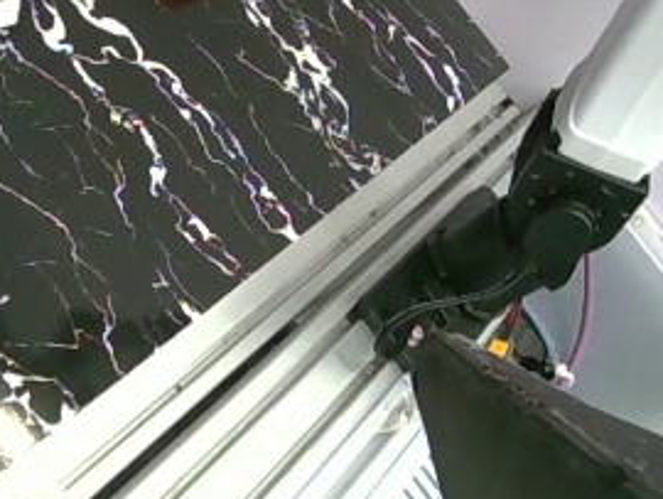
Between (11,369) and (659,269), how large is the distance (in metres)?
0.624

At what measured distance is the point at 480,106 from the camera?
0.825 metres

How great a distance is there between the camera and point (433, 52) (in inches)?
31.98

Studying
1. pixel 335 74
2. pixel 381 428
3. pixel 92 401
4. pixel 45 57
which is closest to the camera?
pixel 92 401

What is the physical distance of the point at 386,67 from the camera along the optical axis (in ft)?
2.481

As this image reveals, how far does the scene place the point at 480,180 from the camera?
76.7cm

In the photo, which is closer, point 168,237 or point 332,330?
point 168,237

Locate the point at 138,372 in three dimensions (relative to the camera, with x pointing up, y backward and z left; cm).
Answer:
(-6.1, -47.3, 9.6)

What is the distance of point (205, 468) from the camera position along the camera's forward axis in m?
0.473

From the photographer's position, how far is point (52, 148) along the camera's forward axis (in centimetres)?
49.7

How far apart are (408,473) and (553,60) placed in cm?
48.2

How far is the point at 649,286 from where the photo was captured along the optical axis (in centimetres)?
85.7

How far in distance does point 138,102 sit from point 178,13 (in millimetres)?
92

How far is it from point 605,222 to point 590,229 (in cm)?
1.1

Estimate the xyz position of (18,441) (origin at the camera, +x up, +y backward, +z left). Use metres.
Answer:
(-0.085, -0.410, 0.138)

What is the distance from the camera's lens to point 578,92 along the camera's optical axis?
0.540 meters

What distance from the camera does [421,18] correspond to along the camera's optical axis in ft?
2.714

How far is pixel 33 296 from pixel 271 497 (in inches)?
6.22

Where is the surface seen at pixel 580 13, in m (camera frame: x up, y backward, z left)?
(0.207, -0.883, -0.214)

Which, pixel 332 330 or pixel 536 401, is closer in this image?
pixel 536 401

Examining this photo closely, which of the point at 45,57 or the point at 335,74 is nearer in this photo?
the point at 45,57

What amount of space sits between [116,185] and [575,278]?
0.409 m

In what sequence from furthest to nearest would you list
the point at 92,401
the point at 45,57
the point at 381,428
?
the point at 381,428 → the point at 45,57 → the point at 92,401
